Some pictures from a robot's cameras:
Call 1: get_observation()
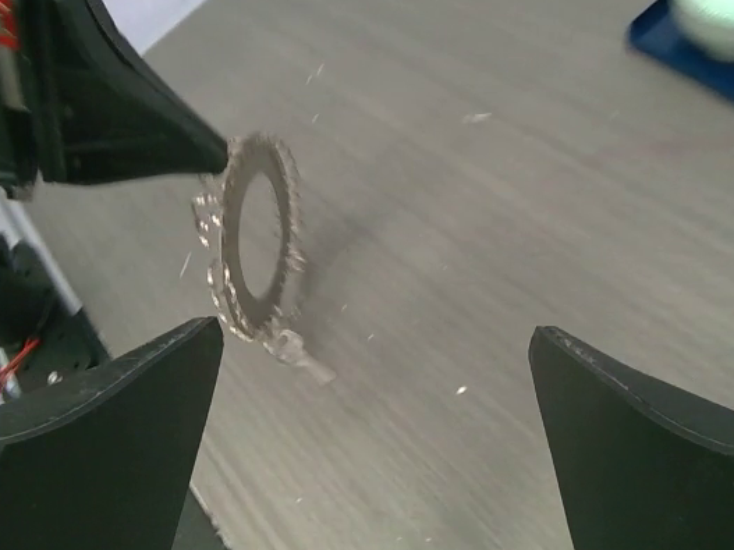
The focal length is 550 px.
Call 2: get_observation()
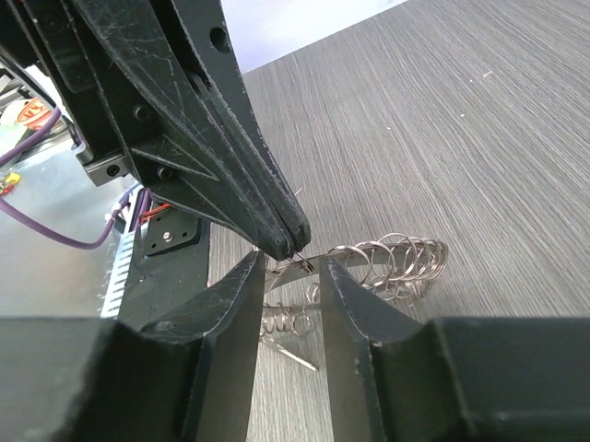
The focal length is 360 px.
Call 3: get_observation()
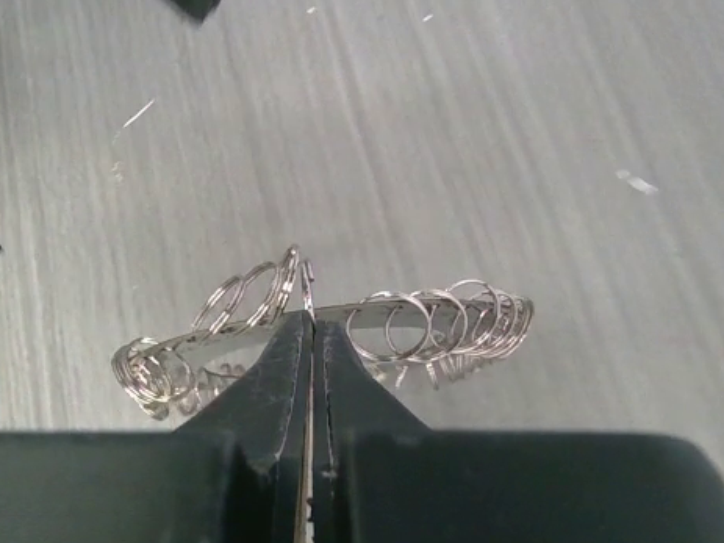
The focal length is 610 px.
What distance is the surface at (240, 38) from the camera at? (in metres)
0.368 m
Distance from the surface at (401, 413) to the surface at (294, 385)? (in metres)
0.019 m
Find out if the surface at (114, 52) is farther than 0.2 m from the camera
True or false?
true
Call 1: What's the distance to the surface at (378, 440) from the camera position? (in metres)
0.375 m
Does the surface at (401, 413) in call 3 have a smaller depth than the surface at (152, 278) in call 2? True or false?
true
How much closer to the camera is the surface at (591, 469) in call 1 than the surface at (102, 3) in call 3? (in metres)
0.264 m
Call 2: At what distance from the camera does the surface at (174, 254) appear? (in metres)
0.390 m
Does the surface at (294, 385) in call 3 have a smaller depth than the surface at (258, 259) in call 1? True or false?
true
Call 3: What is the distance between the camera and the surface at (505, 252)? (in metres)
0.340 m
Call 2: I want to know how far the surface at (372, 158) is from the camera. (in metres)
0.369 m
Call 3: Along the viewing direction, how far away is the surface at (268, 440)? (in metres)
0.076 m
